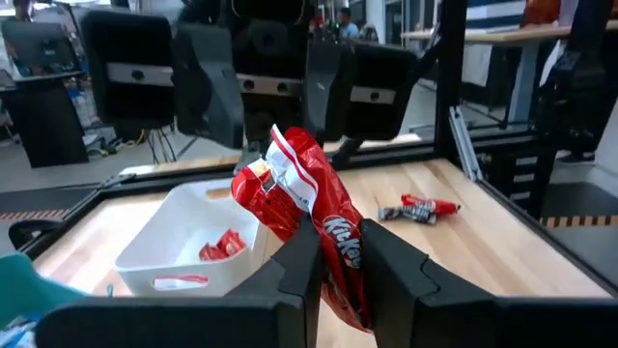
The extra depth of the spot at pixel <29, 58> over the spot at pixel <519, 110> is 43.9 inches.
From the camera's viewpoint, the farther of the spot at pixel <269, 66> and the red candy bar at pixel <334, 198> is the spot at pixel <269, 66>.
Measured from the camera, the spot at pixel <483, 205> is 18.8 inches away.
